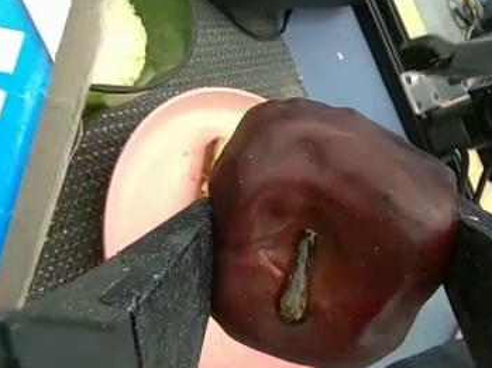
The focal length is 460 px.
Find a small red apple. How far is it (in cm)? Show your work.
Pixel: (330, 244)
Edge pixels: (283, 358), (363, 116)
Size in the image = √((363 − 283)² + (358 − 116)²) = 255 px
True size ≈ 5.4 cm
Depth = focal length × true size ÷ size in the image = 460 × 5.4 ÷ 255 = 9.7 cm
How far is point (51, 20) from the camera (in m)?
0.09
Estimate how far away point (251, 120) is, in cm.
10.1
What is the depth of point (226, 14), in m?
0.38
